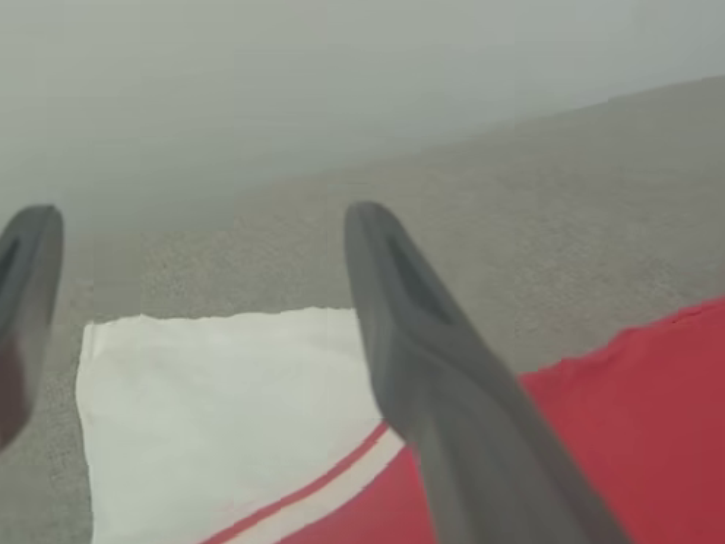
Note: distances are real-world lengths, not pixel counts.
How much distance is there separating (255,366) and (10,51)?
0.322m

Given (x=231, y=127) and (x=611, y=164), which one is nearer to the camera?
(x=611, y=164)

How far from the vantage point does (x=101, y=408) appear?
0.286m

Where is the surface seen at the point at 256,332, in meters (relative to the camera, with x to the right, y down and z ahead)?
(-0.048, 0.027, 0.326)

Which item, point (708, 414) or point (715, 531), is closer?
point (715, 531)

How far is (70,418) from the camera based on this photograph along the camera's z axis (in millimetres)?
281

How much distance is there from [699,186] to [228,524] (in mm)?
352

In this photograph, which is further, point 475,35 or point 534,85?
point 534,85

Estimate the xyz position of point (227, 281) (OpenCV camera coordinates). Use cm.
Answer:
(-6.8, 0.5, 36.2)

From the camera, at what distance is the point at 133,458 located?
26.8cm

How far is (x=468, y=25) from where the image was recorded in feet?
2.237

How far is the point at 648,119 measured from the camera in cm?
54.2

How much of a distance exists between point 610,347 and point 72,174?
40.9 centimetres

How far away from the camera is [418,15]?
642 millimetres

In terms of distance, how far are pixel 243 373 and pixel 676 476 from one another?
16.3cm

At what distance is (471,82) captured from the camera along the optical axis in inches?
28.50

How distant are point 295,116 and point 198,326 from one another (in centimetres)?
34.5

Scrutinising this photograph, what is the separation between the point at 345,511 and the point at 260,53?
417mm

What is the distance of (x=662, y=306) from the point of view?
36.7 cm

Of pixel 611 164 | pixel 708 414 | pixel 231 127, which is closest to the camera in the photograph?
pixel 708 414

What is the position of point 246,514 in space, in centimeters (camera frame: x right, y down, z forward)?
(-4.0, 8.2, 25.6)

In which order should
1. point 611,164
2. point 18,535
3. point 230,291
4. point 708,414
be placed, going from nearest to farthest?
point 18,535
point 708,414
point 230,291
point 611,164

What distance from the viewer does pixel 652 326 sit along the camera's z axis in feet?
1.140
